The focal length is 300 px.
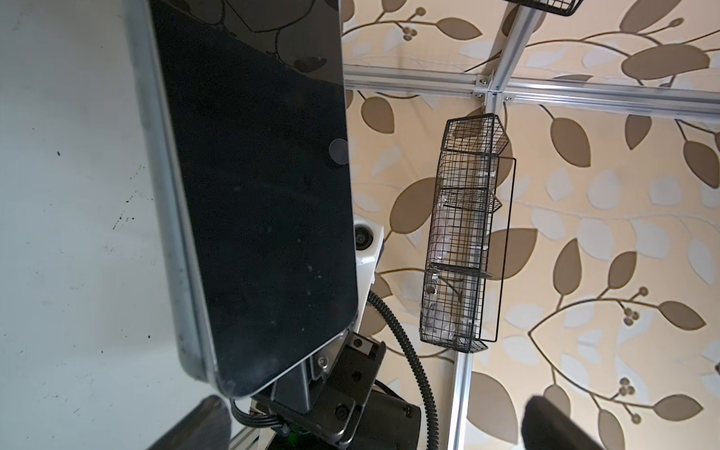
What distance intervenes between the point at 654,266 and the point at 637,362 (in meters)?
0.180

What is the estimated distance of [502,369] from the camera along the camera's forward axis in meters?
0.572

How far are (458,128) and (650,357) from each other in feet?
1.841

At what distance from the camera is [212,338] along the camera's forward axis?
93 millimetres

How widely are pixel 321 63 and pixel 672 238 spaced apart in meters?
0.785

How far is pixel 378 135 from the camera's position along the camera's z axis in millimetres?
708

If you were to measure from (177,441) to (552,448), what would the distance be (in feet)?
0.309

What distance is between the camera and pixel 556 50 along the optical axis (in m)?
0.551

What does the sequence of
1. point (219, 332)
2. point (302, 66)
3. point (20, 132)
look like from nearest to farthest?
1. point (219, 332)
2. point (302, 66)
3. point (20, 132)

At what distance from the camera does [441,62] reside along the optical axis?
2.096 ft

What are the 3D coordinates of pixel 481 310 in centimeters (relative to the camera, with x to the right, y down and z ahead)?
(24.0, 15.9, 56.9)

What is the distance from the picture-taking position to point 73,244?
26.3 cm

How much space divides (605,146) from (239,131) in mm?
772

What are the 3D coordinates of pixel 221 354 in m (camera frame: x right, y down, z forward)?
(-0.043, 0.038, 0.095)

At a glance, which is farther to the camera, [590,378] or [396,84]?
[396,84]

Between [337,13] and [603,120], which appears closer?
[337,13]

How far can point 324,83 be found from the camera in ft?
0.405

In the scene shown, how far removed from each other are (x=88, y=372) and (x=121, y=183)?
16.5 cm

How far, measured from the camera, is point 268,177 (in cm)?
10.7

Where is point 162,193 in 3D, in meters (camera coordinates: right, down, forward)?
(-0.054, -0.008, 0.087)

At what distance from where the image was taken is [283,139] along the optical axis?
4.35 inches

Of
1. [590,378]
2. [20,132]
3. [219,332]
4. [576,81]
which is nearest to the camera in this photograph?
[219,332]

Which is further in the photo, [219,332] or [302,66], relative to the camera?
[302,66]
